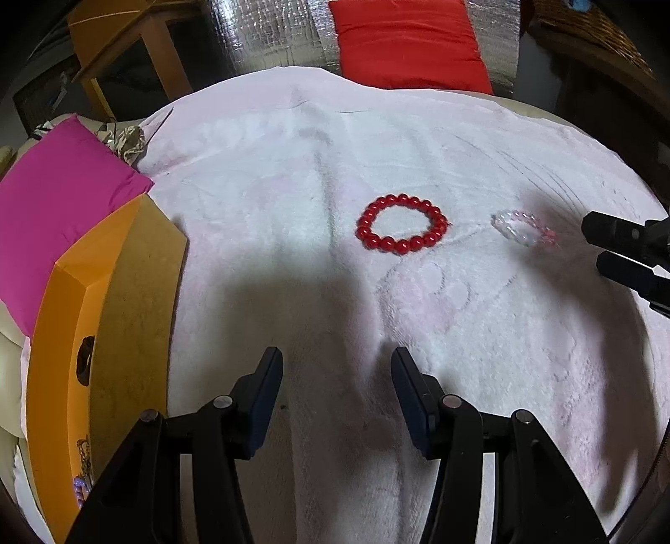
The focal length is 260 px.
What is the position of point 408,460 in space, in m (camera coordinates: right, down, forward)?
(0.035, 0.081, 0.097)

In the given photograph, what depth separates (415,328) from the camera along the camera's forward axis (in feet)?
0.425

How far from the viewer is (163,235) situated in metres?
0.163

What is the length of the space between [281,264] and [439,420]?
136mm

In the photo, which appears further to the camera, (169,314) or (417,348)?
(169,314)

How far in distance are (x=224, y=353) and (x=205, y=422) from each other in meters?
0.086

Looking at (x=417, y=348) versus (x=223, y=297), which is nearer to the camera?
(x=417, y=348)

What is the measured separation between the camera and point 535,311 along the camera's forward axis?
0.388 ft

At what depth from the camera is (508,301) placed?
0.412 ft

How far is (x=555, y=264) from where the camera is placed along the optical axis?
130mm

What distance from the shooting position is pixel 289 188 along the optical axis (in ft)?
0.714

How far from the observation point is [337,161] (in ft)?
0.752

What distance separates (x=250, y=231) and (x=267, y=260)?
3.9 cm

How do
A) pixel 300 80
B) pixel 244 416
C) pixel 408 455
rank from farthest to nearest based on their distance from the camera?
1. pixel 300 80
2. pixel 408 455
3. pixel 244 416

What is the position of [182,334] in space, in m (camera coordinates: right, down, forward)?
(-0.108, 0.033, 0.158)

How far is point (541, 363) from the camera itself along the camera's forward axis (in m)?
0.104

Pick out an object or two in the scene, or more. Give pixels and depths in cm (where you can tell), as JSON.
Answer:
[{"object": "orange jewelry box", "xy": [101, 335]}, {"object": "white towel", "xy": [293, 176], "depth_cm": 22.9}, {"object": "red bead bracelet", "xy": [402, 229]}, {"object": "clear-and-pink bead bracelet", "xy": [524, 226]}, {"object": "red cushion", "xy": [406, 42]}, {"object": "magenta cushion", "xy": [59, 201]}]

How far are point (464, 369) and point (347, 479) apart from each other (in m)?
0.079
